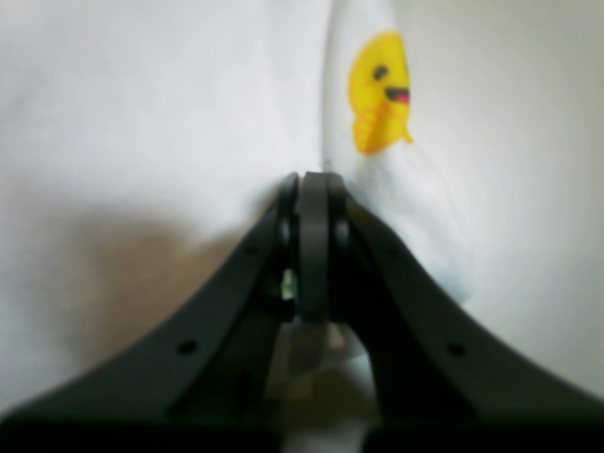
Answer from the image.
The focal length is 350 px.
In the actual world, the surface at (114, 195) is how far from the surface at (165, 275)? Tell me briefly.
It comes to 32 millimeters.
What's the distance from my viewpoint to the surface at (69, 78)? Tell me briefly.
Somewhere near 121 millimeters.
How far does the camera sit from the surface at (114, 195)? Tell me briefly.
About 122 millimeters.
